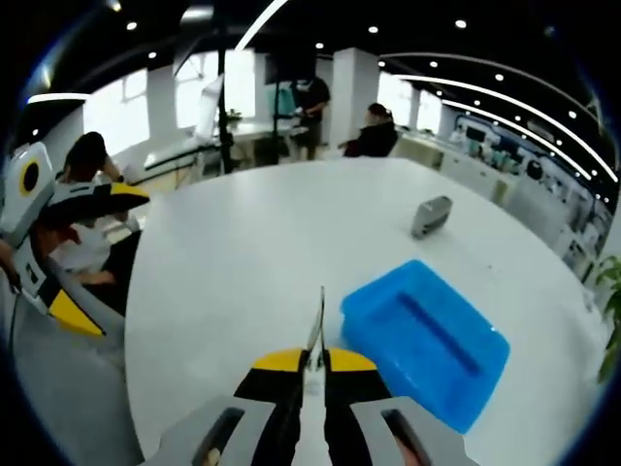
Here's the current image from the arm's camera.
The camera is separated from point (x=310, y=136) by 214.5 centimetres.
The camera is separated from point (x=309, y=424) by 13.0 centimetres.
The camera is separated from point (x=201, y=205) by 43.9 centimetres.
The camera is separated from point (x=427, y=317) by 21.7 centimetres.
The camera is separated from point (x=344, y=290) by 25.9 centimetres.
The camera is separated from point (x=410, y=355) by 18.3 centimetres.
